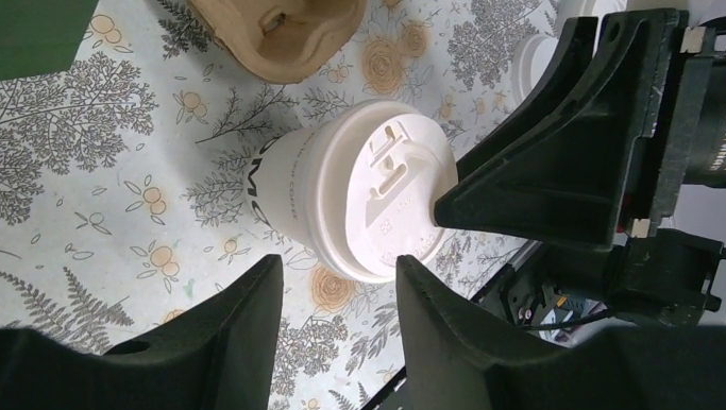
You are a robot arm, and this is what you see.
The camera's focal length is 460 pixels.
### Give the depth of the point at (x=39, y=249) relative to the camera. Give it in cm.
23.0 centimetres.

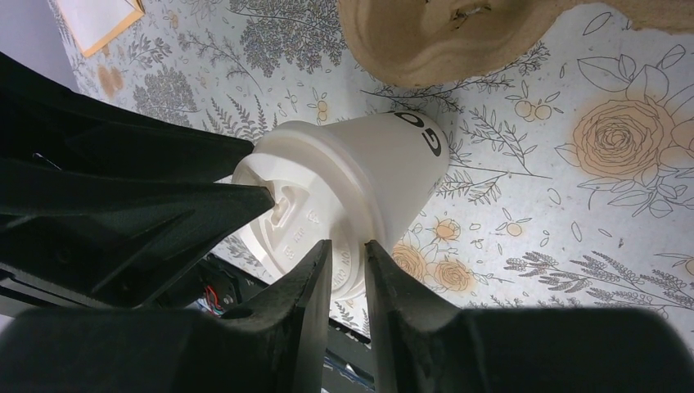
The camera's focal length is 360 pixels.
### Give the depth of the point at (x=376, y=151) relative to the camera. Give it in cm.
16.4 centimetres.

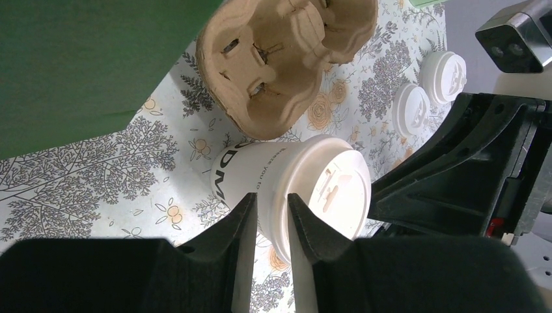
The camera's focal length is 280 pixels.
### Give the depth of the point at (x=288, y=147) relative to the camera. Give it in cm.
19.1 centimetres.

